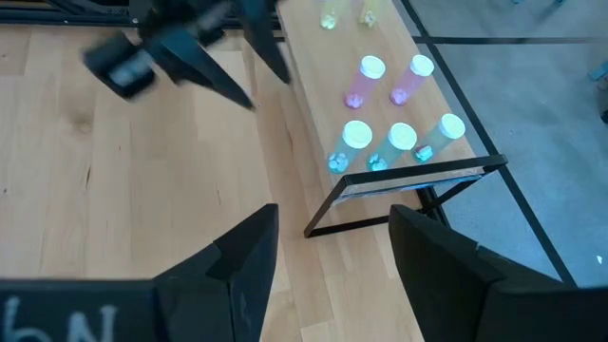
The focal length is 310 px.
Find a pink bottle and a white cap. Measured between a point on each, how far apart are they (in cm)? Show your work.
Pink bottle: at (372, 67), depth ≈ 32.5 cm
White cap: at (357, 136), depth ≈ 27.8 cm
Difference in the image plane ≈ 8.1 cm
Depth difference = 32.5 − 27.8 = 4.7 cm
Total distance = √(difference in the image plane² + depth difference²) = √(8.1² + 4.7²) = 9.4 cm
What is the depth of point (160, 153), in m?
0.449
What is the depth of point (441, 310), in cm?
7.4
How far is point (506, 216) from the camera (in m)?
1.599
